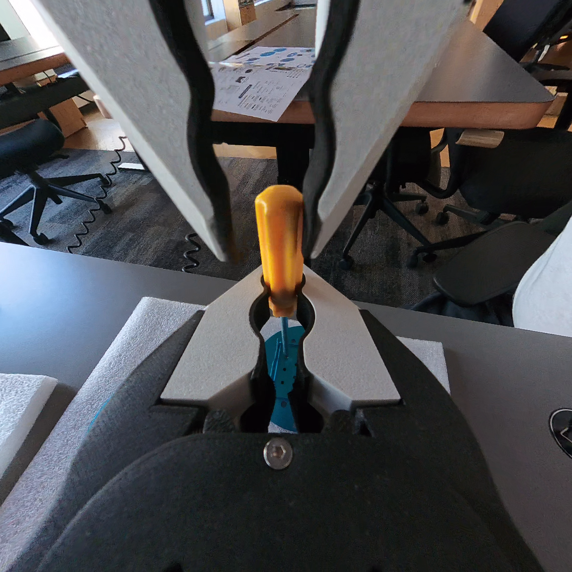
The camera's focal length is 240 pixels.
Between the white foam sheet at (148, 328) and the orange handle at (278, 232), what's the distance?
7.9 inches
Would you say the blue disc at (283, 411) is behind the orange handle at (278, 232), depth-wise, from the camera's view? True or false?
true
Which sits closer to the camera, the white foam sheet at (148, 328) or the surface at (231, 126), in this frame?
the white foam sheet at (148, 328)
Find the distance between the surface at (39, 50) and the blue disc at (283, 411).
67.4 inches
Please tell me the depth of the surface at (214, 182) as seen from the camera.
2.4 inches
